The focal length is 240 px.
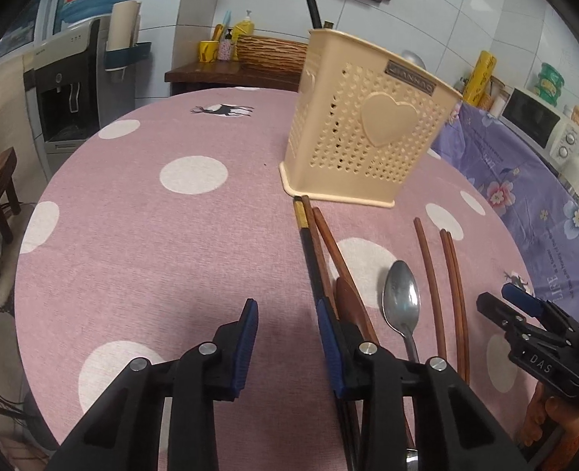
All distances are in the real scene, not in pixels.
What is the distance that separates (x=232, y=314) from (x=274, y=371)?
0.043 meters

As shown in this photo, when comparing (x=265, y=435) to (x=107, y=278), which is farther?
(x=107, y=278)

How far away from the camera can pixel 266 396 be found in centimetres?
10.7

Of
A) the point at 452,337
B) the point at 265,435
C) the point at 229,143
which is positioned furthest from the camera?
the point at 229,143

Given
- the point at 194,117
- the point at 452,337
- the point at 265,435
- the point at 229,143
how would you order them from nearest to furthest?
the point at 265,435 → the point at 452,337 → the point at 229,143 → the point at 194,117

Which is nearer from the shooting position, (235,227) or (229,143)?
(235,227)

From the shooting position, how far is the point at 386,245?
21.1cm

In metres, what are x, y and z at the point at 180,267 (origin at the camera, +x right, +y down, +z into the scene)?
(-0.075, 0.021, 0.148)

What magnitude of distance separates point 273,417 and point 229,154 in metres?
0.255

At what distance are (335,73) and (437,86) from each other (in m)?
0.093

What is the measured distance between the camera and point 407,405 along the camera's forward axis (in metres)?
0.114

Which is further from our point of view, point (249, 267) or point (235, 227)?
point (235, 227)

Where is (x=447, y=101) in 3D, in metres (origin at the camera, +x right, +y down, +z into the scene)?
(0.142, -0.122, 0.152)

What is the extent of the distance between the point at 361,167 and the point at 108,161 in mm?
281

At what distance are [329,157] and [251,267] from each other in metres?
0.116

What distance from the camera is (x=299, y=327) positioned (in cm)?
14.0

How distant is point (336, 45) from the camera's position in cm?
12.0

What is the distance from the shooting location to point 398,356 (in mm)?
137

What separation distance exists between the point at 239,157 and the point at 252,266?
147mm

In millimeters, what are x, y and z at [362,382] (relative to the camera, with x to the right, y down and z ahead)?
(22, 45, 59)

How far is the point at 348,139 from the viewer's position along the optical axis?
7.25 inches

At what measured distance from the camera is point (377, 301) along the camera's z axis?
0.166m

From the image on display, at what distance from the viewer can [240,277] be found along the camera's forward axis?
155 millimetres
